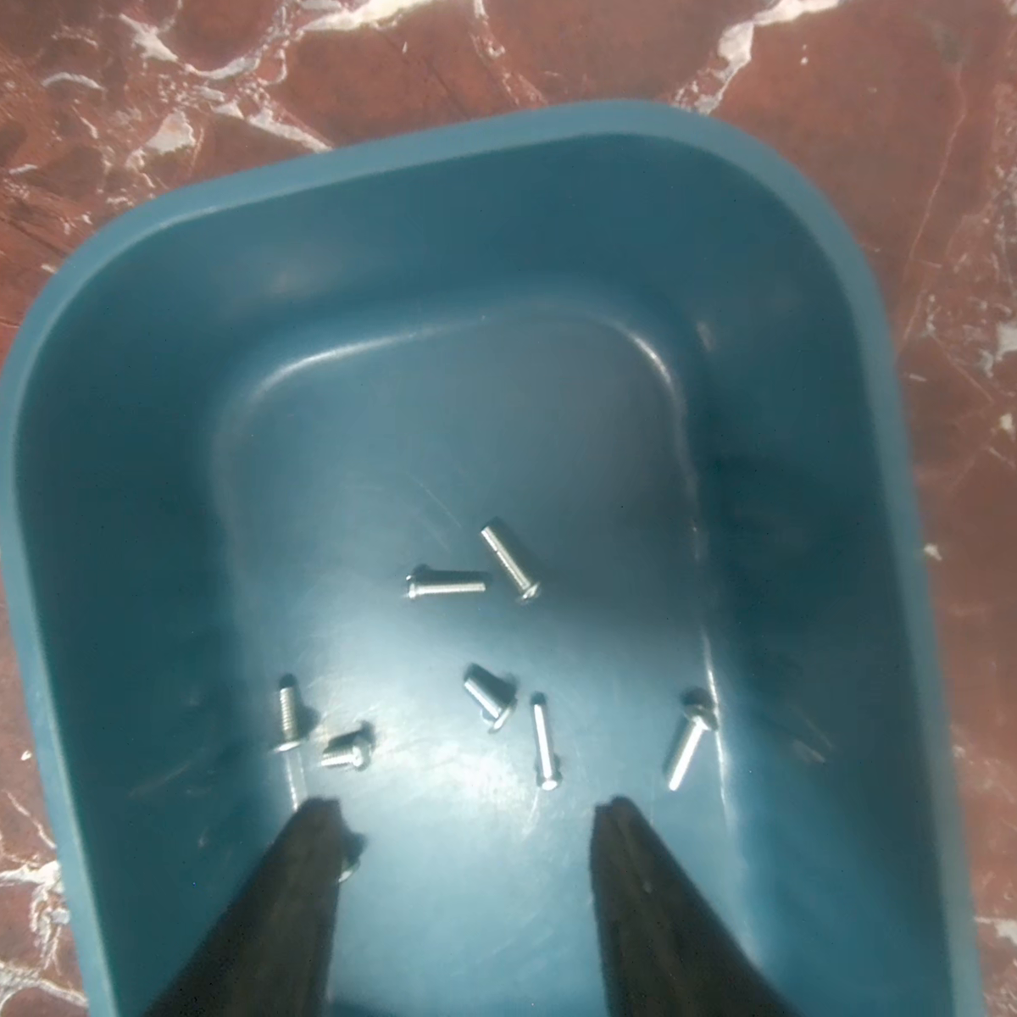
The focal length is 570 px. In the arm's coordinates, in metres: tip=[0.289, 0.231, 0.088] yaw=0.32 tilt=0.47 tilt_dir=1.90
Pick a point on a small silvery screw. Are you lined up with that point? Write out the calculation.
Small silvery screw: pixel (491, 531)
Going straight down, the gripper lands at: (469, 686)
Error right in the image ≈ 0.006 m
Error up in the image ≈ 0.043 m
Image right, in the arm's axes = (cos(yaw), sin(yaw)) = (cos(0.32), sin(0.32)) = (0.949, 0.315)
Image up, in the arm's axes = (-sin(yaw), cos(yaw)) = (-0.315, 0.949)
Move = error right × image right + error up × image up = 0.006 × (0.949, 0.315) + 0.043 × (-0.315, 0.949) = (-0.008, 0.043) m
Goal = tip + move = (0.289, 0.231) + (-0.008, 0.043) = (0.281, 0.274) m
Distance to move = √((-0.008)² + 0.043²) = 0.044 m
Lined up (within 0.02 m)? 0.044 ≥ 0.02, so no
